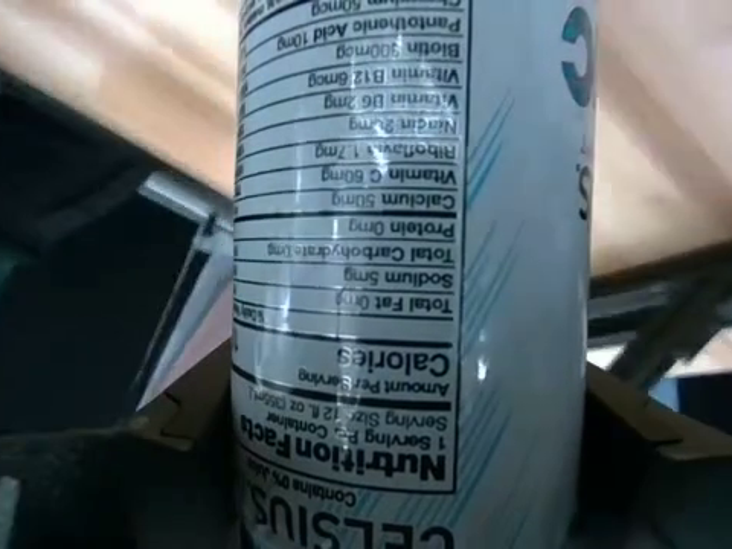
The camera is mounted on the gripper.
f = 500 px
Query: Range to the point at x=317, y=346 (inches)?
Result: I'd estimate 2.4 inches.
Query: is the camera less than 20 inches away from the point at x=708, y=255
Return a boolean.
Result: True
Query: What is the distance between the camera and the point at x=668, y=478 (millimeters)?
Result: The depth is 63 millimeters.
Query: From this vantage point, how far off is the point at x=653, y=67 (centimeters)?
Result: Maybe 21.1 centimeters.
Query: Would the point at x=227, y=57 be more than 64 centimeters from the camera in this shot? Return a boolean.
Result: False
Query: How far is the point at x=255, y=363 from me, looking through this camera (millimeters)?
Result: It's roughly 68 millimeters from the lens.
